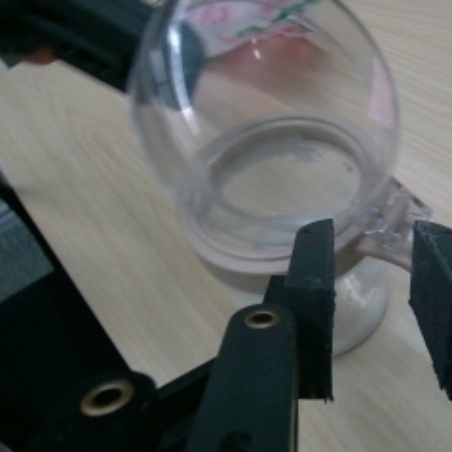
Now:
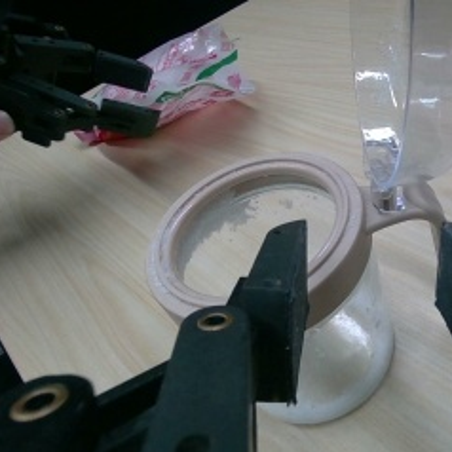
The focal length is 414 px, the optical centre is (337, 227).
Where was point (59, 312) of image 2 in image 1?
[129, 253]
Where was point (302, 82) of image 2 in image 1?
[377, 26]
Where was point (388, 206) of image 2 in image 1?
moved
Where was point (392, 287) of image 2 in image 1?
out of view
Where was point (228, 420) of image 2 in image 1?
on the gripper
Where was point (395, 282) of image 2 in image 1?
out of view
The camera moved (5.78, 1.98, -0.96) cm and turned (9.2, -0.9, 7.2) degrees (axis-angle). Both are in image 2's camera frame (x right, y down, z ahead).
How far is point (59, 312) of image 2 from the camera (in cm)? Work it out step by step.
Same point in image 1: (129, 253)
Lens distortion: small
Without the rotation = (129, 253) rotated by (-9.2, 0.9, -7.2) degrees = (141, 347)
Parallax in x = 141 − 59 = 82 px
Pixels from centre = 141 − 337 = -196 px
Depth = (focal length × move right − pixels from centre × move ahead) / parallax = (414 × 5.78 − (-196) × (-0.96)) / 82 = (2392.92 − 188.16) / 82 = 2204.76 / 82 = 26.9 cm
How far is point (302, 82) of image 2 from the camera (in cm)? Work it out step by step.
Same point in image 1: (377, 26)
Lens distortion: small
Without the rotation = (377, 26) rotated by (-9.2, 0.9, -7.2) degrees = (361, 99)
Parallax in x = 361 − 302 = 59 px
Pixels from centre = 361 − 337 = 24 px
Depth = (focal length × move right − pixels from centre × move ahead) / parallax = (414 × 5.78 − 24 × (-0.96)) / 59 = (2392.92 − (-23.04)) / 59 = 2415.96 / 59 = 40.9 cm
